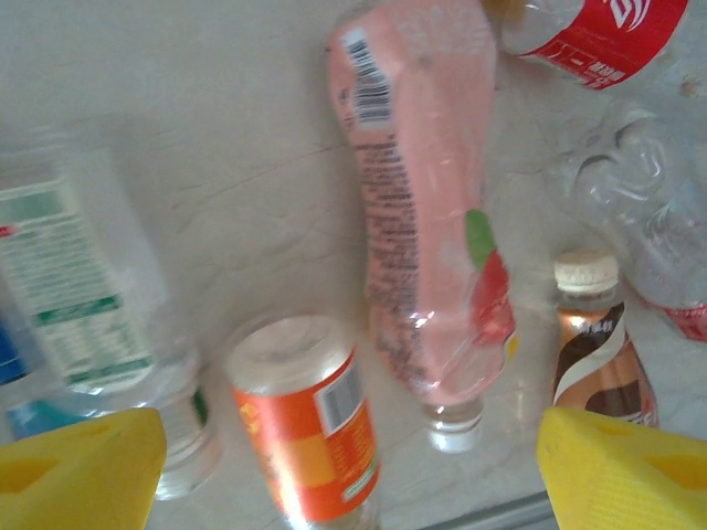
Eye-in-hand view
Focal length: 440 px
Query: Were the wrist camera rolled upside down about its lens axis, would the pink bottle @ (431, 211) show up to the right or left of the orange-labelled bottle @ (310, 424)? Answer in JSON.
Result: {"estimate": "left"}
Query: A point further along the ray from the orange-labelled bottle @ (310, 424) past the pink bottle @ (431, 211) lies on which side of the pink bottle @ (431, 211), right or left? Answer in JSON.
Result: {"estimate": "right"}
